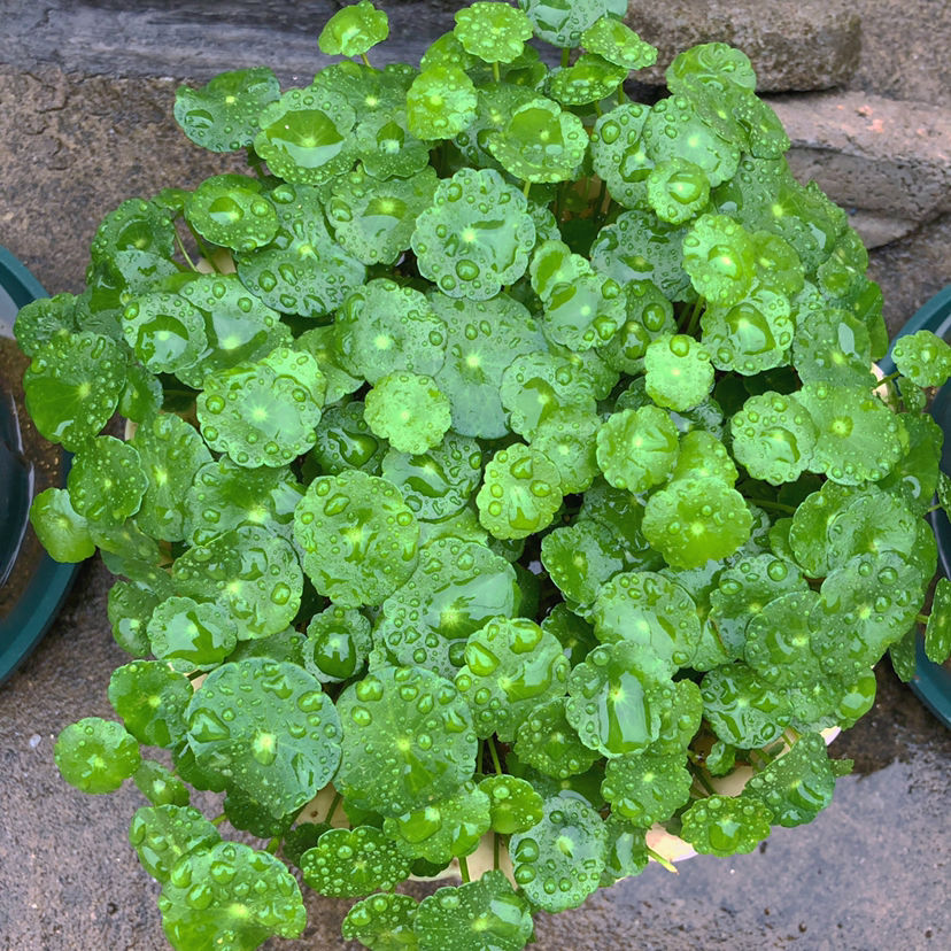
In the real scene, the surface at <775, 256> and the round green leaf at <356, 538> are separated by 16.8 cm, point to point.
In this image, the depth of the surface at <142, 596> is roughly 50.9 cm.
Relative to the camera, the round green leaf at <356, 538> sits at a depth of 46.3 cm.
